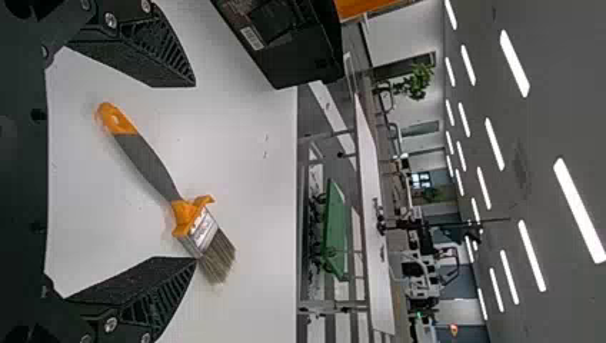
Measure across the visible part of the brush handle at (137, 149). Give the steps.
True size ~ 11.4 cm
Edges: (103, 104), (177, 201)
Size in pixels = sqrt((177 - 103)**2 + (201 - 104)**2) = 122 px
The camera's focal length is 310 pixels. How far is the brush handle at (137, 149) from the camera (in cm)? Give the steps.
Depth = focal length * true size / size in pixels = 310 * 11.4 / 122 = 29.0 cm
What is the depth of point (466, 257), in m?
11.563
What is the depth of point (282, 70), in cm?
59.3
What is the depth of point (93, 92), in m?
0.273
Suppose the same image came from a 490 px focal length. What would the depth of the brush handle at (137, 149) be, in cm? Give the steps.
Depth = focal length * true size / size in pixels = 490 * 11.4 / 122 = 45.8 cm
